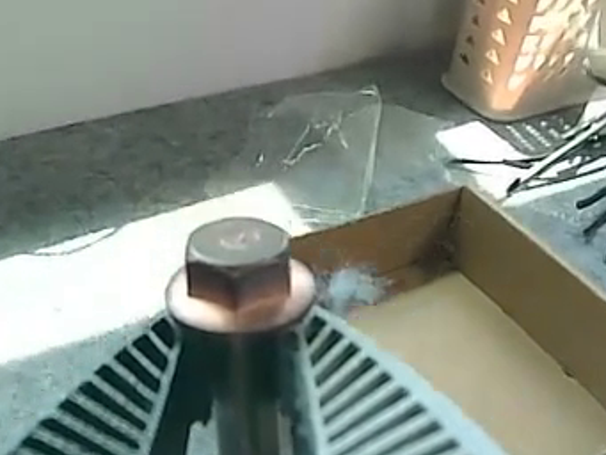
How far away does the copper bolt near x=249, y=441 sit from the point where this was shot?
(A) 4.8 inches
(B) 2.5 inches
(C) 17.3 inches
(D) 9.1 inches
A
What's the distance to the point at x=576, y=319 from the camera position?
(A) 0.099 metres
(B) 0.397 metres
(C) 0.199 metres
B
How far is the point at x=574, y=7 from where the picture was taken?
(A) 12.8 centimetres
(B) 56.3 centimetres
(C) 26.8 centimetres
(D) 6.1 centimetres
B
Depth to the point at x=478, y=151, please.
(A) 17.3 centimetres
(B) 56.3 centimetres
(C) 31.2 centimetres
B
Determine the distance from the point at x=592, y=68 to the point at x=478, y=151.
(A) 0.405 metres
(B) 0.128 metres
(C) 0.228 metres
B
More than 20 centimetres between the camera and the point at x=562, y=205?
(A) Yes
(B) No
A
